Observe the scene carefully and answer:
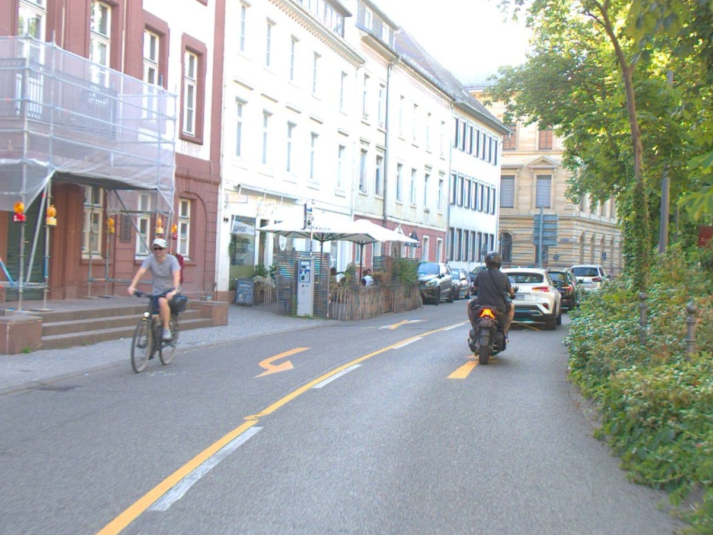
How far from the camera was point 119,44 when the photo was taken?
22499 millimetres

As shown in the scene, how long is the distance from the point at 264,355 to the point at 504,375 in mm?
4558

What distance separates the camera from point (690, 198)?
600cm

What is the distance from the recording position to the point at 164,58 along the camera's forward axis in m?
25.3

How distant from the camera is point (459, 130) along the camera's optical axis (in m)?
62.6

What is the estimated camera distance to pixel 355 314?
2810 cm

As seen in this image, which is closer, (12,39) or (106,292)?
(12,39)

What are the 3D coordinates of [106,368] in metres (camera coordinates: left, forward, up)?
(3.62, 13.84, -1.40)

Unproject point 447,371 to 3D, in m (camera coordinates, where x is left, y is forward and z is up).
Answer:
(-1.31, 13.79, -1.43)

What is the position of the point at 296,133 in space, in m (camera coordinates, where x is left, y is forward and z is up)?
(2.26, 35.93, 4.79)

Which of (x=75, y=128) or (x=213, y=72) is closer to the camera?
(x=75, y=128)

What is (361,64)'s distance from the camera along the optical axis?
43.8 m

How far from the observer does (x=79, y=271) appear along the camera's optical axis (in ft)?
68.9

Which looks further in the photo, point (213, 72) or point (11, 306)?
point (213, 72)

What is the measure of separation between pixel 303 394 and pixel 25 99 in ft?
26.4

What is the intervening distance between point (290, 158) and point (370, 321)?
11.0m

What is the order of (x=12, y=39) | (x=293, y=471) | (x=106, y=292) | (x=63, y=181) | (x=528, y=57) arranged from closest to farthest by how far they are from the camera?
1. (x=293, y=471)
2. (x=12, y=39)
3. (x=63, y=181)
4. (x=106, y=292)
5. (x=528, y=57)

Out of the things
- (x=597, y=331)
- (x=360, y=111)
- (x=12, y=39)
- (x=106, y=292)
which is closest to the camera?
(x=597, y=331)

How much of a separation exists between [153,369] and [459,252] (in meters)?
51.0

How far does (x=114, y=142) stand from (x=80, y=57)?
6.52 feet

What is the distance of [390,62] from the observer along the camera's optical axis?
158 feet

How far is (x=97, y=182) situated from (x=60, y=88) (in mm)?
2877

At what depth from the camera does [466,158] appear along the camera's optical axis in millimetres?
64474
